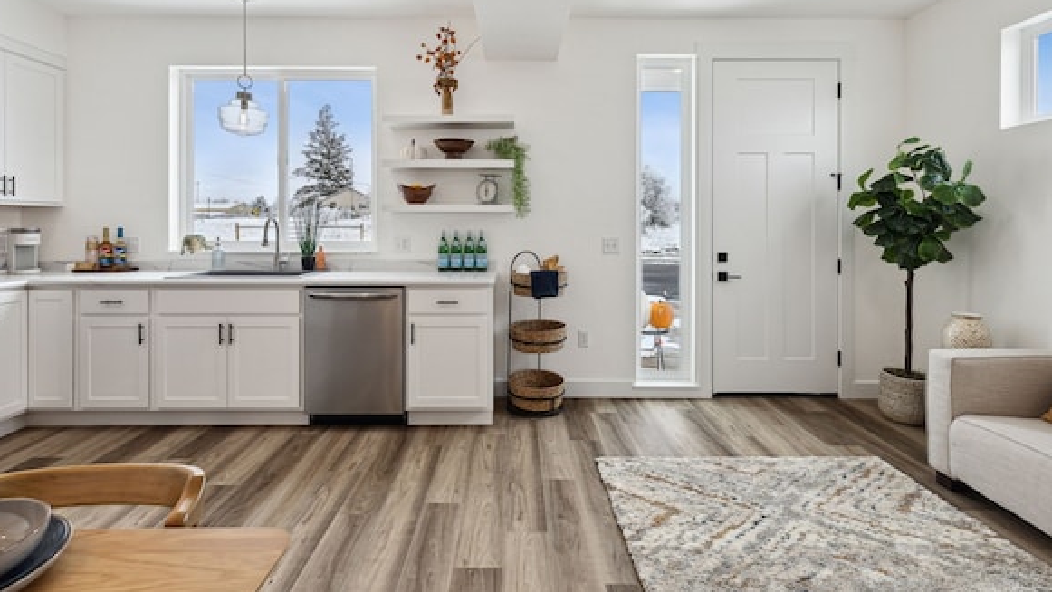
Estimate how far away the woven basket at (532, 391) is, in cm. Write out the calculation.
Edge pixels: (506, 391), (565, 391)
Physical size ≈ 38.8 cm
Apparent size = 565 − 506 = 59 px
Focal length ≈ 540 px
Distance = focal length × physical size / apparent size = 540 × 38.8 / 59 = 355.1 cm
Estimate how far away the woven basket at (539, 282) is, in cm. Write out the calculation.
Edge pixels: (510, 283), (567, 283)
Physical size ≈ 37.7 cm
Apparent size = 567 − 510 = 57 px
Distance = focal length × physical size / apparent size = 540 × 37.7 / 57 = 357.2 cm
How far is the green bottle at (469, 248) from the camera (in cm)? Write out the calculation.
Edge pixels: (469, 231), (469, 271)
Physical size ≈ 28.4 cm
Apparent size = 271 − 231 = 40 px
Distance = focal length × physical size / apparent size = 540 × 28.4 / 40 = 383.4 cm
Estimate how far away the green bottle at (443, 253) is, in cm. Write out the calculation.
Edge pixels: (442, 231), (444, 271)
Physical size ≈ 28.0 cm
Apparent size = √((444 − 442)² + (271 − 231)²) = 40 px
Distance = focal length × physical size / apparent size = 540 × 28.0 / 40 = 378.0 cm
